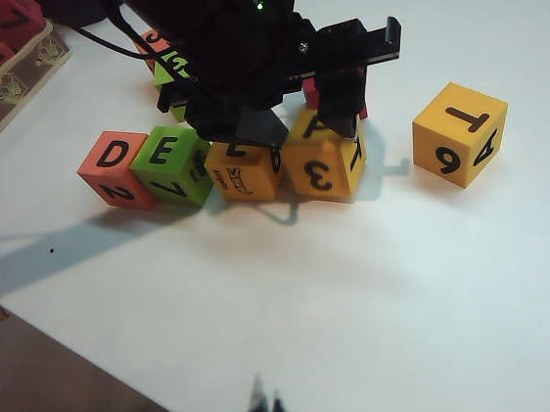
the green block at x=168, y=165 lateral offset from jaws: left: 12 centimeters
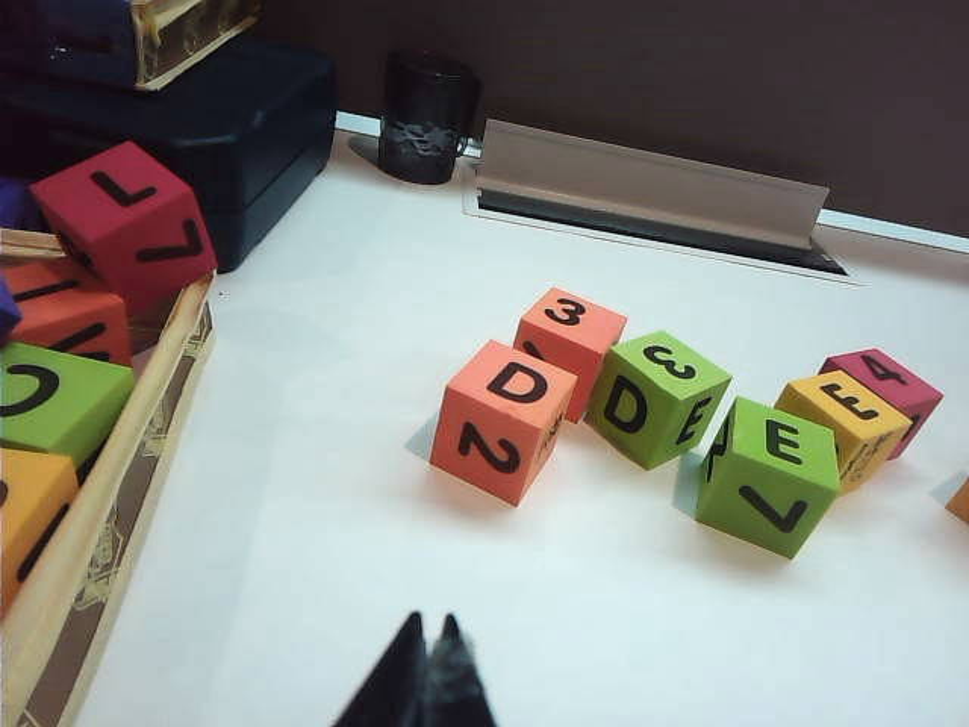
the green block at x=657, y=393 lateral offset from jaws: right: 9 centimeters
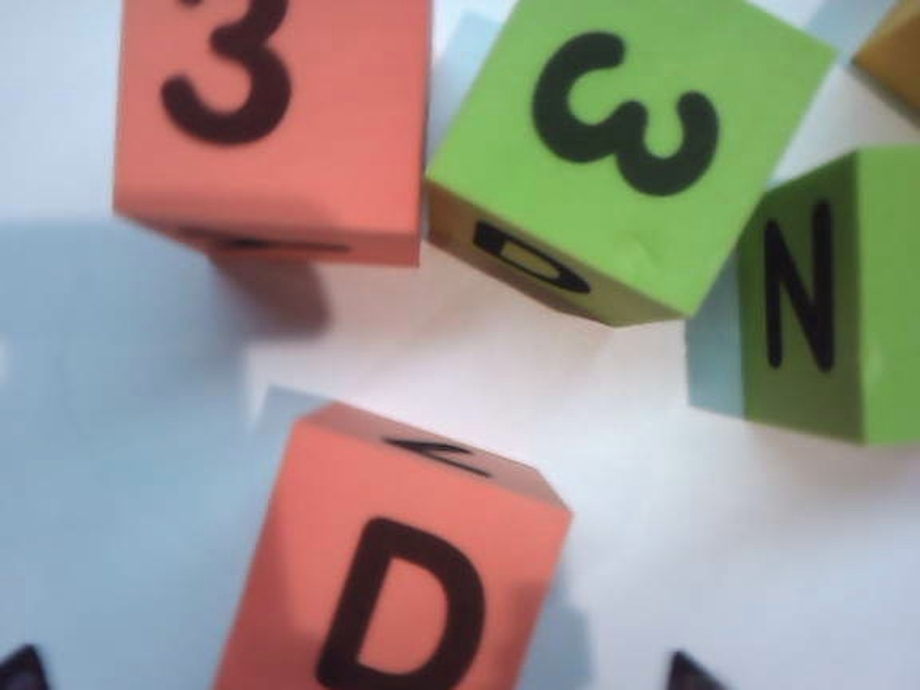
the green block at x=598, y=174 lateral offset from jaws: right: 4 centimeters
